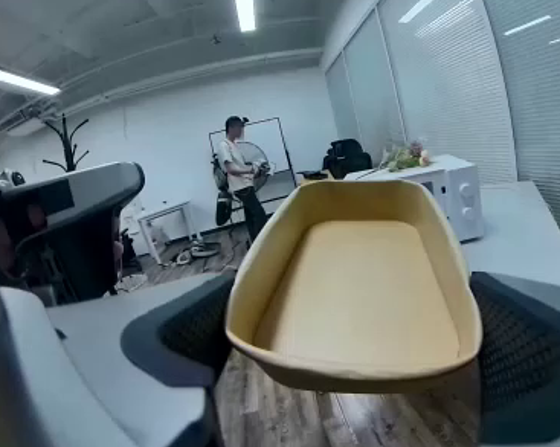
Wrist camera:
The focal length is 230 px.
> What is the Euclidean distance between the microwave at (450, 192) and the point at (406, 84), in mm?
1598 mm
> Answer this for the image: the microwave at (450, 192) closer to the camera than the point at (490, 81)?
Yes
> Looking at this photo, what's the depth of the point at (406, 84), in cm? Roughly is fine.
158 cm
